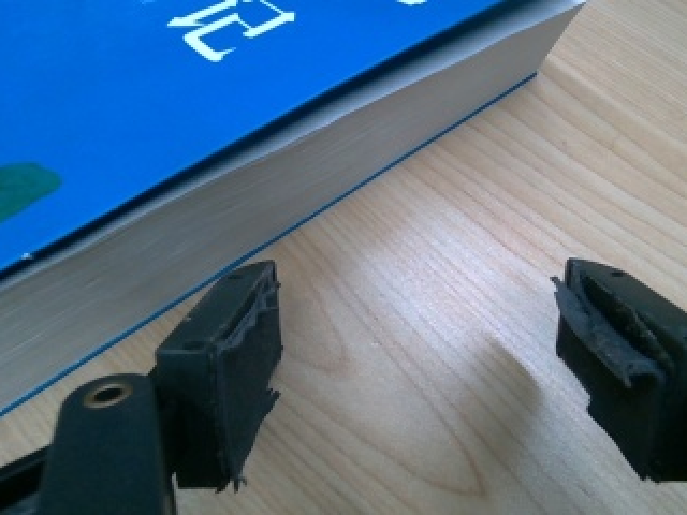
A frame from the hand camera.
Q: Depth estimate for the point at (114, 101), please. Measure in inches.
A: 3.6 in.
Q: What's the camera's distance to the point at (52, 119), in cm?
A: 8.9 cm.
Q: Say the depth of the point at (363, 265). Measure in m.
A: 0.120 m.
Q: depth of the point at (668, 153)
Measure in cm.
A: 15.0 cm.
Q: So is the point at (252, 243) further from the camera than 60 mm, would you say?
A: Yes.
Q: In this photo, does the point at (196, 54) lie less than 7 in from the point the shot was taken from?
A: Yes.
